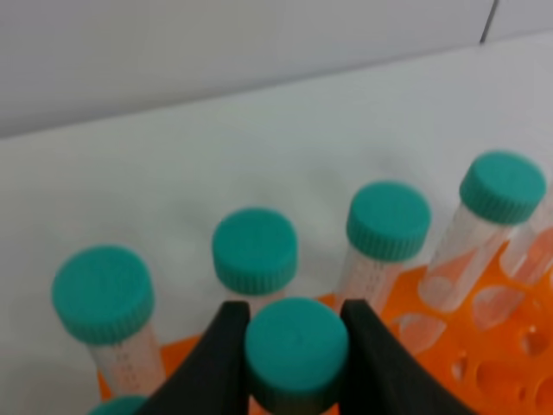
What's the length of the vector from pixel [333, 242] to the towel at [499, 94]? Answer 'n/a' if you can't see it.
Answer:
n/a
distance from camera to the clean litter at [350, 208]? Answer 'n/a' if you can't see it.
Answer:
n/a
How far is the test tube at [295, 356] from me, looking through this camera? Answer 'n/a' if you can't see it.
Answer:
Approximately 0.097 metres.
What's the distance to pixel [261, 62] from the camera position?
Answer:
Approximately 0.361 metres.
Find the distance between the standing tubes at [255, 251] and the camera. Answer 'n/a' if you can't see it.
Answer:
Approximately 0.124 metres.
